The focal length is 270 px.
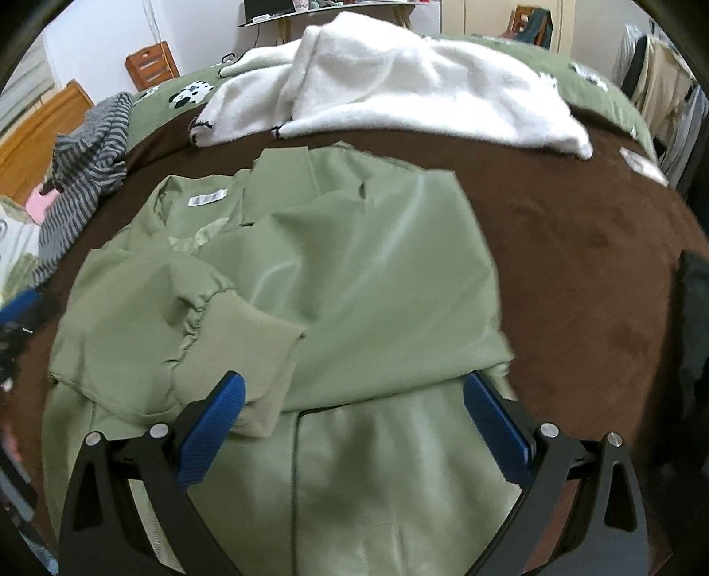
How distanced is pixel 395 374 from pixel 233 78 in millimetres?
526

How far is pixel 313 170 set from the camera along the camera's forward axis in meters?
0.263

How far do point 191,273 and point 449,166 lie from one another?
0.302 m

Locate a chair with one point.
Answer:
(151, 67)

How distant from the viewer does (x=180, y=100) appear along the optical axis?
36.5 cm

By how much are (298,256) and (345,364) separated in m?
0.095

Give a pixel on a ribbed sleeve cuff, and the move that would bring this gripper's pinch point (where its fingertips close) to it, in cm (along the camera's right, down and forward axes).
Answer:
(248, 346), offset (-6.1, -0.7, 1.5)

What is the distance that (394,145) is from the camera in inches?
12.84

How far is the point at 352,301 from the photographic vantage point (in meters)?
0.193

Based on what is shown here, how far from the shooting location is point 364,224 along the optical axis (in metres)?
0.208

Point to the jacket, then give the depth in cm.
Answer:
[355, 275], 19.8 cm

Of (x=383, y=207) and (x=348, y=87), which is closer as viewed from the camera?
(x=383, y=207)

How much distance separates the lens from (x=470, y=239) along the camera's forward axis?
195mm

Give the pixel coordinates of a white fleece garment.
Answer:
(399, 80)

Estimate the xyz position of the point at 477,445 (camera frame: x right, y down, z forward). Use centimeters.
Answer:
(7.7, 9.4, 13.7)

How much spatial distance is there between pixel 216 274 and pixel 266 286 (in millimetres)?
47

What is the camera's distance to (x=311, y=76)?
31.0cm

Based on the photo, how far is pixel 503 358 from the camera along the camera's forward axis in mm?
150

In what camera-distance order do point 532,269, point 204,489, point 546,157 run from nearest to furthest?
point 204,489 → point 532,269 → point 546,157

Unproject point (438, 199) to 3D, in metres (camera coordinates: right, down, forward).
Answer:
(0.075, -0.085, 0.221)

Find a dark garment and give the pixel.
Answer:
(696, 319)

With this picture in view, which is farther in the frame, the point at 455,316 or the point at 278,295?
the point at 278,295
